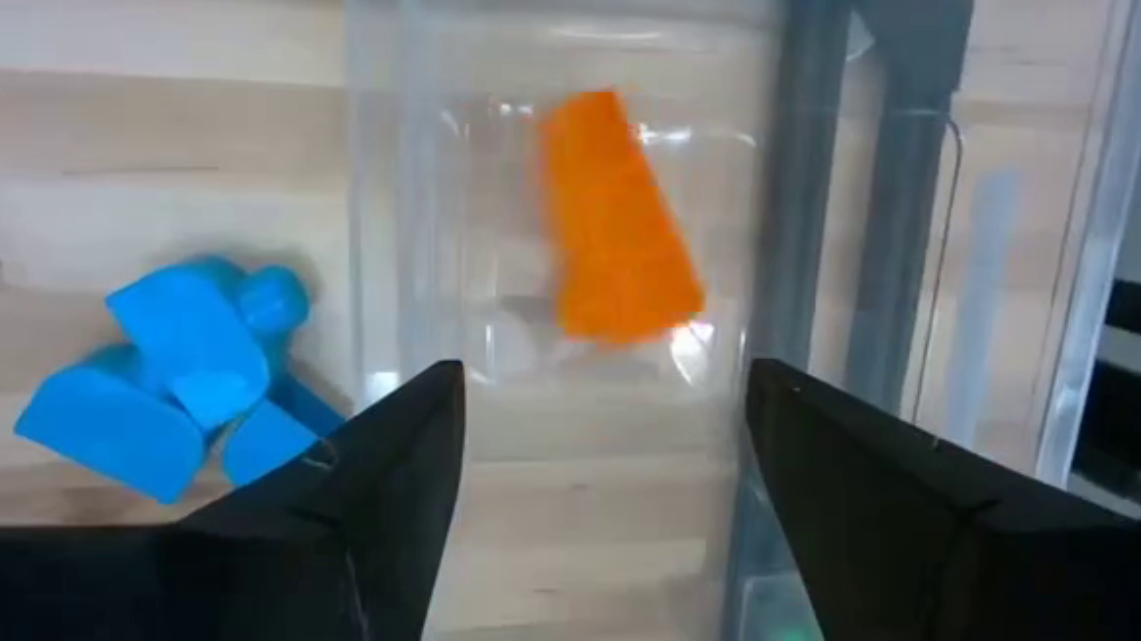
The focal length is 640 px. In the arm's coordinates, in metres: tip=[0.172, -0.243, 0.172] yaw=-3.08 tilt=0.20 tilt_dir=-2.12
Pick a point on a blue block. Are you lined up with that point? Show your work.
Blue block: pixel (100, 414)
Where the gripper would land: (538, 245)
Offset right in the picture ~ -0.172 m
Offset up in the picture ~ -0.057 m
Picture right, in the arm's axes = (cos(yaw), sin(yaw)) = (cos(-3.08), sin(-3.08)) = (-0.998, -0.062)
Picture up, in the arm's axes = (-sin(yaw), cos(yaw)) = (0.062, -0.998)
Move = offset right * picture right + offset up * picture up = -0.172 * (-0.998, -0.062) + (-0.057) * (0.062, -0.998) = (0.168, 0.068) m
New position = tip + move = (0.172, -0.243) + (0.168, 0.068) = (0.340, -0.175) m
Distance to move = sqrt(0.168**2 + 0.068**2) = 0.181 m
Lined up (within 0.02 m)? 0.181 >= 0.02, so no
